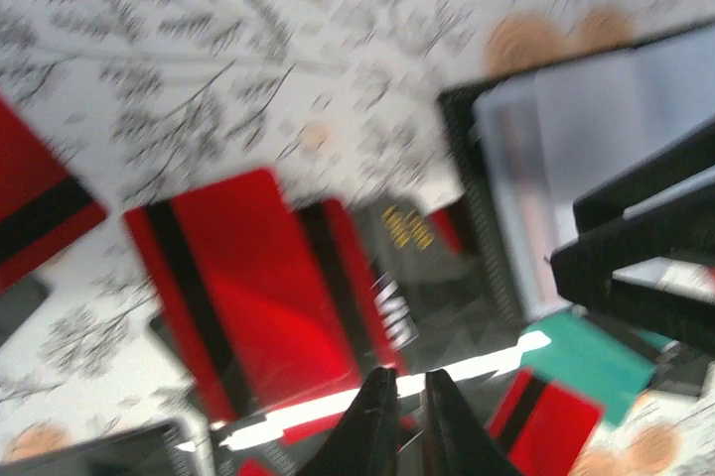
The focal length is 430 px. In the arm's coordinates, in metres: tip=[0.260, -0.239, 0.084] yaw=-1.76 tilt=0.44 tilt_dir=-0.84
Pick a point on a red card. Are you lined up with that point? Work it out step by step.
Red card: pixel (41, 210)
Spot straight below the gripper: (358, 309)
Offset right in the picture ≈ -0.105 m
Offset up in the picture ≈ 0.042 m
Picture right, in the arm's axes = (cos(yaw), sin(yaw)) = (cos(-1.76), sin(-1.76)) = (-0.188, -0.982)
Picture up, in the arm's axes = (-sin(yaw), cos(yaw)) = (0.982, -0.188)
Move = offset right · picture right + offset up · picture up = -0.105 · (-0.188, -0.982) + 0.042 · (0.982, -0.188) = (0.061, 0.095) m
New position = tip + move = (0.260, -0.239) + (0.061, 0.095) = (0.321, -0.144) m
Distance to move = √(0.061² + 0.095²) = 0.113 m
Lined up (within 0.02 m)? 0.113 ≥ 0.02, so no
